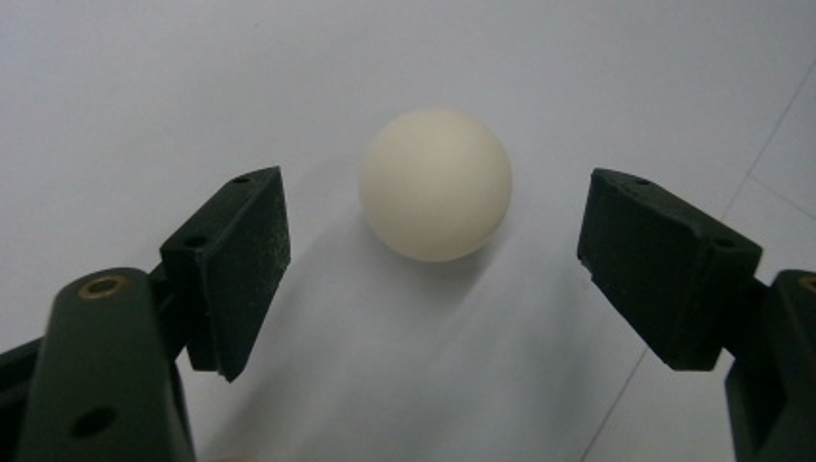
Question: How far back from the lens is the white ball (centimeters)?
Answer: ~9.5 cm

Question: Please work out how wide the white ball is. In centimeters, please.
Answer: ~3.7 cm

